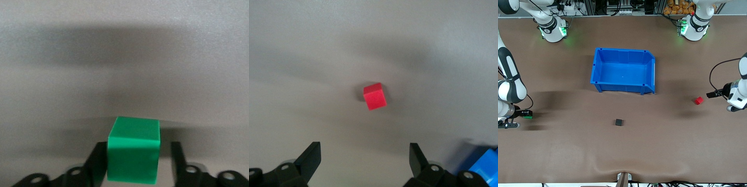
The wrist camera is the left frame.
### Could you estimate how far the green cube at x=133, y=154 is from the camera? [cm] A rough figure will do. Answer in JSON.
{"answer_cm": 13}

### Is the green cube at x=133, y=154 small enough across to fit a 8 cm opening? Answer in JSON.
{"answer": true}

